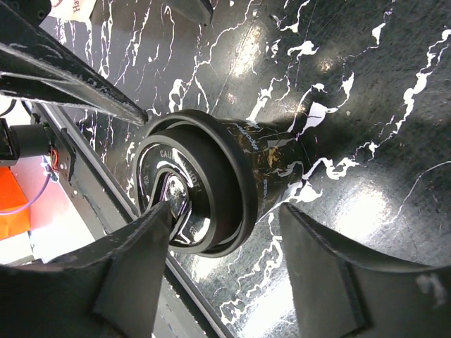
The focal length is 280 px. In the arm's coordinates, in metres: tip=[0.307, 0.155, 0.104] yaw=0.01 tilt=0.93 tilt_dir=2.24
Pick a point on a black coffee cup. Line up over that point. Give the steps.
Black coffee cup: pixel (223, 172)
Spot straight below the gripper: (225, 207)
Offset right in the image ≈ 0.007 m
Offset up in the image ≈ 0.021 m
Image right, in the arm's axes = (cos(yaw), sin(yaw)) = (cos(0.01), sin(0.01)) = (1.000, 0.010)
Image up, in the arm's axes = (-sin(yaw), cos(yaw)) = (-0.010, 1.000)
Move = offset right * image right + offset up * image up = 0.007 * (1.000, 0.010) + 0.021 * (-0.010, 1.000) = (0.007, 0.021) m
Goal = tip + move = (0.307, 0.155) + (0.007, 0.021) = (0.314, 0.176) m
Length of the move = sqrt(0.007^2 + 0.021^2) = 0.022 m
Lined up before moving (within 0.02 m)? 0.022 >= 0.02, so no
